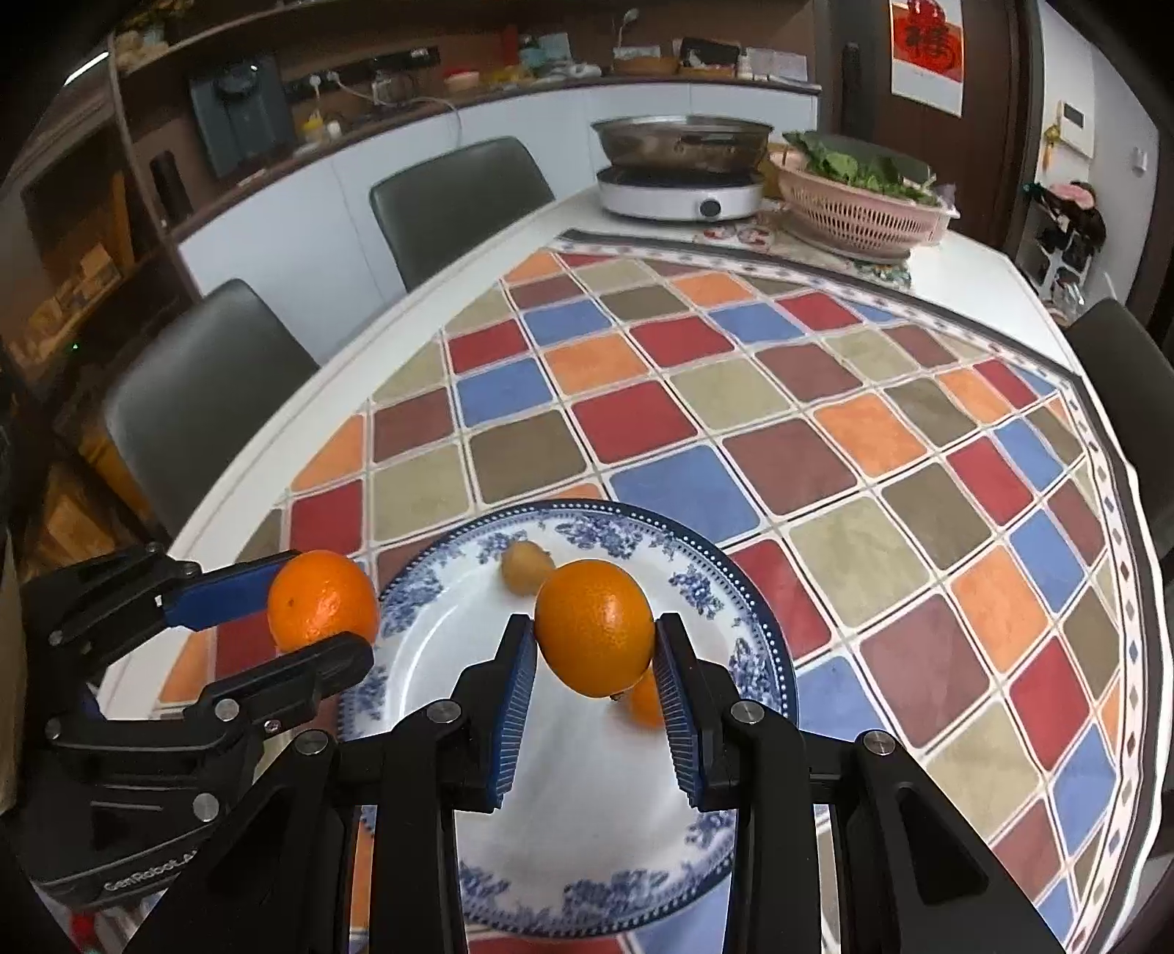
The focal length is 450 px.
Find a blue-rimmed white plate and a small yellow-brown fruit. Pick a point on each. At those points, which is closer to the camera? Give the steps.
Blue-rimmed white plate: pixel (596, 842), depth ≈ 15.2 cm
Small yellow-brown fruit: pixel (527, 564), depth ≈ 21.6 cm
Compare the depths: 15.2 < 21.6
Answer: blue-rimmed white plate
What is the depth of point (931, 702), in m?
0.164
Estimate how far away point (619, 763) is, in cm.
17.3
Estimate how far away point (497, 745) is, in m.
0.072
